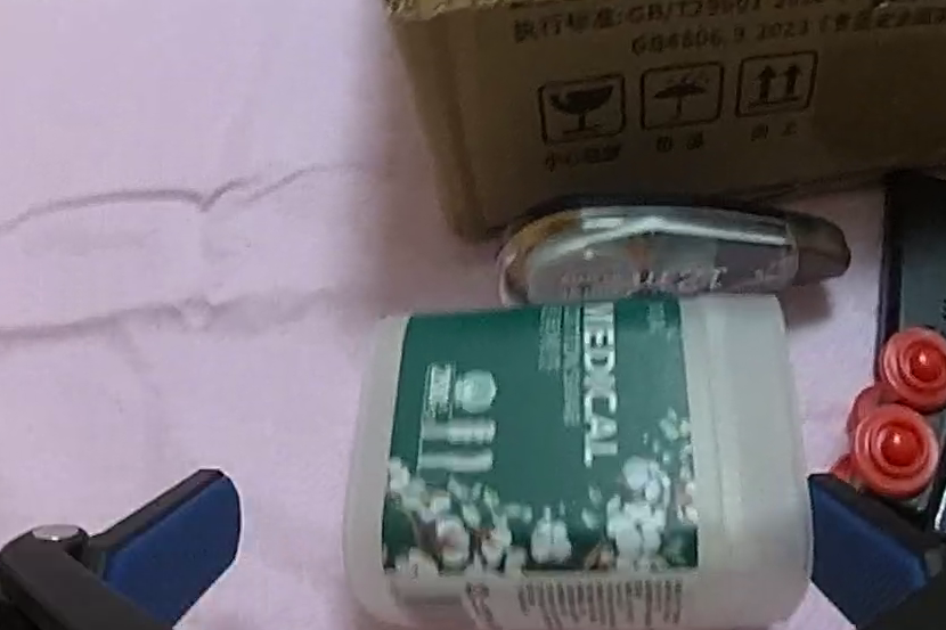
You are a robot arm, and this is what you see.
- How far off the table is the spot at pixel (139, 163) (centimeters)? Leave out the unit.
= 0.0
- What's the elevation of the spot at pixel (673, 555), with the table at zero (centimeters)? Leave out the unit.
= 3.7
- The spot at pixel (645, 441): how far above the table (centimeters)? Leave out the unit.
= 4.0
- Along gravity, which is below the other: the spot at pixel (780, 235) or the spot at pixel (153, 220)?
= spot at pixel (153, 220)
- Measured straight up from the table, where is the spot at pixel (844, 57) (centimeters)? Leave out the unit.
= 5.0
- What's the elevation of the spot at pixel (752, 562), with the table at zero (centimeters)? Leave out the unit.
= 3.6
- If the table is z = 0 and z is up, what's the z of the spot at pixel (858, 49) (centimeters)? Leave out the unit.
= 5.2
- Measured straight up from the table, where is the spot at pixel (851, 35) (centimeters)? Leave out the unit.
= 5.7
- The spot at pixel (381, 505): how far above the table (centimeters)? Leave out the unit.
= 3.6
